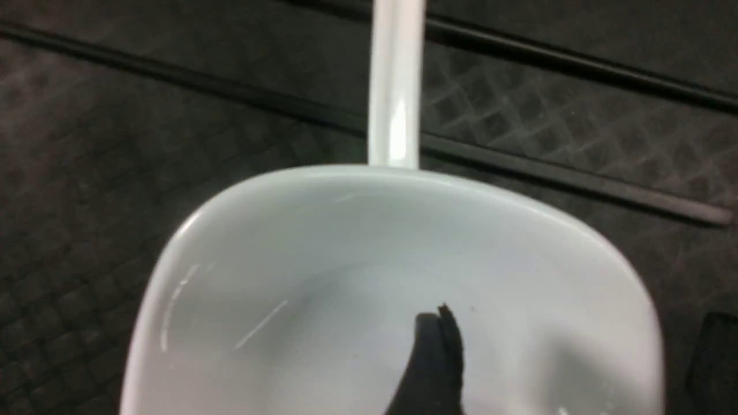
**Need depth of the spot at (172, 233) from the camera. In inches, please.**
The estimated depth of the spot at (172, 233) from the camera is 6.3 inches.

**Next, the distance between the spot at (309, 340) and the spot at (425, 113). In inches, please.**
Taking depth into account, the spot at (309, 340) and the spot at (425, 113) are 2.9 inches apart.

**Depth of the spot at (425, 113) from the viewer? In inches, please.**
The spot at (425, 113) lies at roughly 6.0 inches from the camera.

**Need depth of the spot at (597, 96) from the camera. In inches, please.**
The spot at (597, 96) sits 5.9 inches from the camera.

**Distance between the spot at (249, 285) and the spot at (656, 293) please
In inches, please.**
A string stretched from the spot at (249, 285) to the spot at (656, 293) would measure 4.5 inches.

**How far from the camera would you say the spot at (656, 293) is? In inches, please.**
Looking through the camera, the spot at (656, 293) is about 5.8 inches away.

